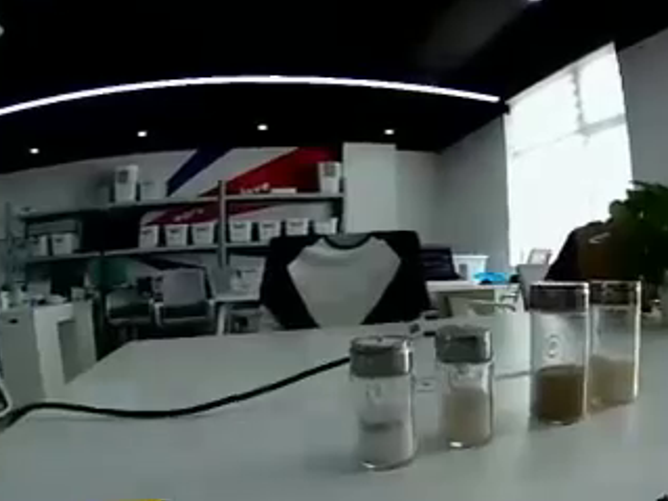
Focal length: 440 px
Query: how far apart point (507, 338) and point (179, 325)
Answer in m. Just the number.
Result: 3.71
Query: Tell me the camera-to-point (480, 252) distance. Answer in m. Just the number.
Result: 4.70
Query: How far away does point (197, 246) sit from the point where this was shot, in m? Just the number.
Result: 4.83
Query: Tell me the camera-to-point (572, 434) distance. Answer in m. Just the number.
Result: 0.29
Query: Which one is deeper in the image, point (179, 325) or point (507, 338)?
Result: point (179, 325)
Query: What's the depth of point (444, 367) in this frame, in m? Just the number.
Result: 0.31
